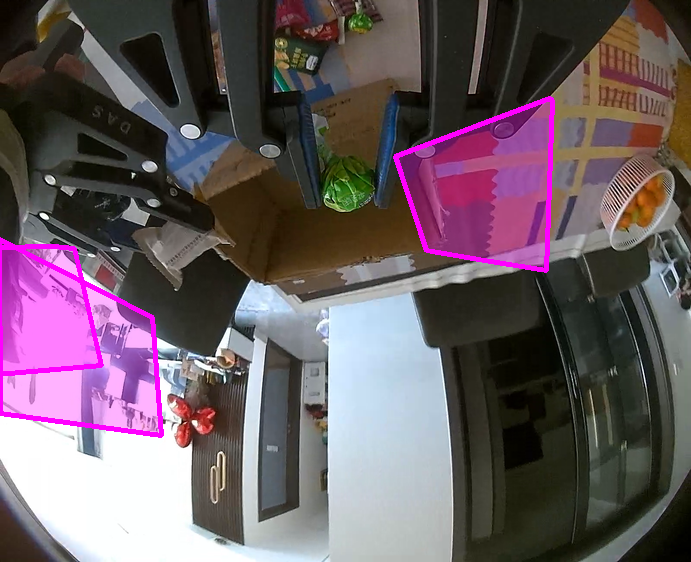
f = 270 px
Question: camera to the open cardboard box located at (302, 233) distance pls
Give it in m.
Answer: 0.36 m

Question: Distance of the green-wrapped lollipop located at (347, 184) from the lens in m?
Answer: 0.10 m

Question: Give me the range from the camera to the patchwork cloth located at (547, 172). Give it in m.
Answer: 0.34 m

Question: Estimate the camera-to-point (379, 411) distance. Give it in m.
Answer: 1.16 m

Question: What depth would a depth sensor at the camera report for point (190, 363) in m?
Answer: 2.18 m

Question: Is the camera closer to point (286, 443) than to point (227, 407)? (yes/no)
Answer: No

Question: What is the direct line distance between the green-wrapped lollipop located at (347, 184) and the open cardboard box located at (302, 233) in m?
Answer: 0.26 m

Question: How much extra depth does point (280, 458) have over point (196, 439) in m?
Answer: 0.72 m

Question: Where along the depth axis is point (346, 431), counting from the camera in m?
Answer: 1.15 m

